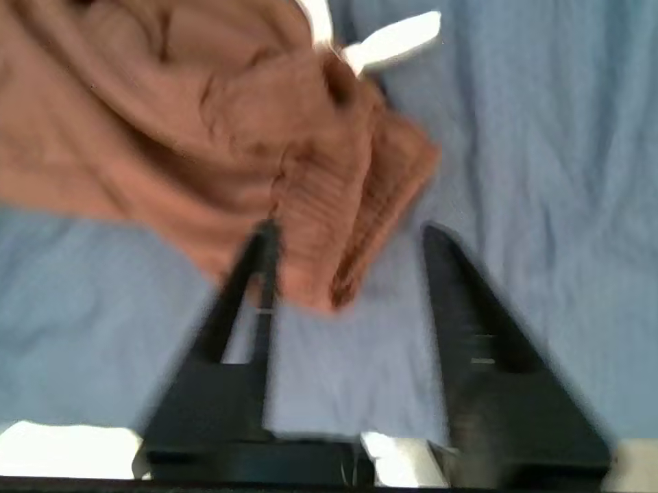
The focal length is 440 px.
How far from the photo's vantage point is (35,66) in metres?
0.250

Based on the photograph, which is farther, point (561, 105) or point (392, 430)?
point (392, 430)

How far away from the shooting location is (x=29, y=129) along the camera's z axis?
26.8cm

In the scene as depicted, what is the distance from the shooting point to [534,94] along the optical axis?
0.694 feet

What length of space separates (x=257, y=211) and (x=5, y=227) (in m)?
0.211

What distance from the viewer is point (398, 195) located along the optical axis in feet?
0.762

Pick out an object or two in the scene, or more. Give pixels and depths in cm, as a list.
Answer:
- white drawstring [396,42]: 21.8 cm

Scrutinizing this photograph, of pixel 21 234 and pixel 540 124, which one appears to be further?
pixel 21 234

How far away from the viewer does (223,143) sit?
23.4 centimetres

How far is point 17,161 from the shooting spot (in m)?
0.276

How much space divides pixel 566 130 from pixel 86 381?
0.367 meters

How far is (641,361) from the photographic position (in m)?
0.236

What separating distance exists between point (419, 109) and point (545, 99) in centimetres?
5.8

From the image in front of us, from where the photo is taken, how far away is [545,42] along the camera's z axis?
0.204 m

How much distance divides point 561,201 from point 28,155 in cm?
31.3

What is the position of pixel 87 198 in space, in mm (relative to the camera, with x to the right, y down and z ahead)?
(-155, -31, 277)

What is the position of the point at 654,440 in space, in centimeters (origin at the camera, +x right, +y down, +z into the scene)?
(18.0, 10.8, 24.9)
